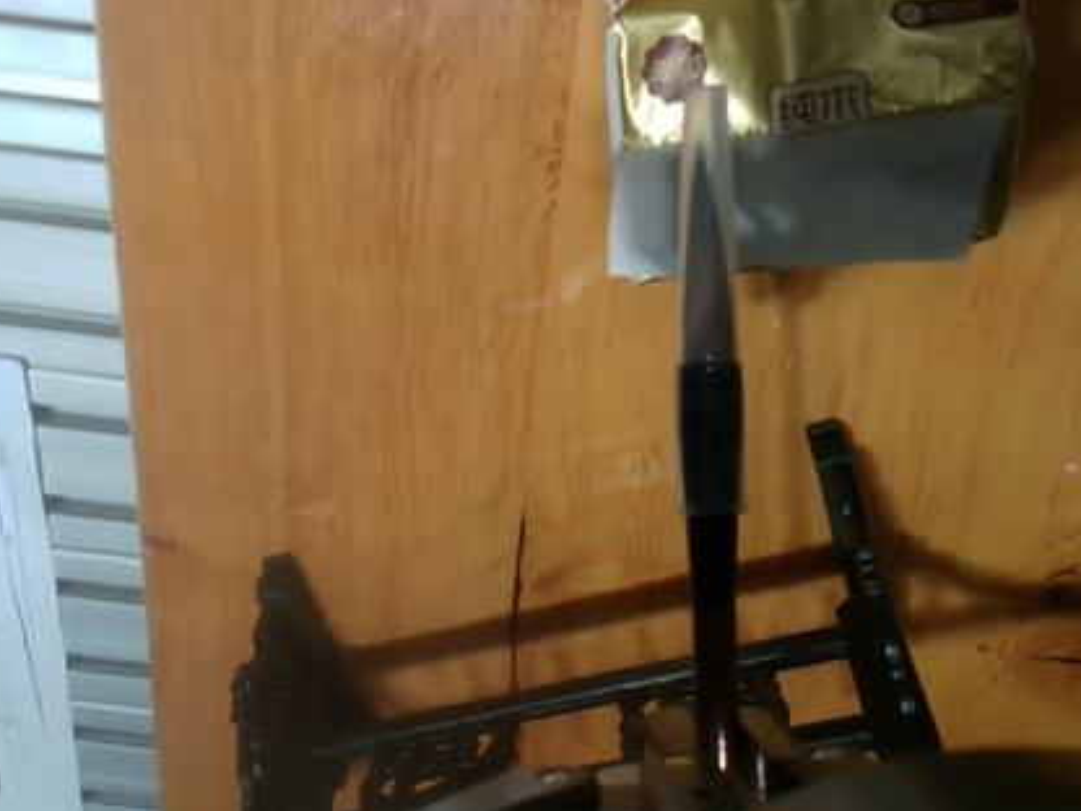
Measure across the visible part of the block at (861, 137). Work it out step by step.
True size ≈ 12.0 cm
Endpoints: (611, 137), (1017, 137)
Apparent size = 1017 − 611 = 406 px
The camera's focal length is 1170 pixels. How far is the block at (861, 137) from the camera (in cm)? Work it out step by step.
Distance from the camera = focal length × true size ÷ apparent size = 1170 × 12.0 ÷ 406 = 34.6 cm
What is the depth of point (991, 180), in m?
0.361
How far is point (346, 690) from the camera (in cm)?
55.7
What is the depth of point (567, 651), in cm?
54.1
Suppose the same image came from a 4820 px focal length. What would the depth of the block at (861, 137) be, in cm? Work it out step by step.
Distance from the camera = focal length × true size ÷ apparent size = 4820 × 12.0 ÷ 406 = 142.5 cm
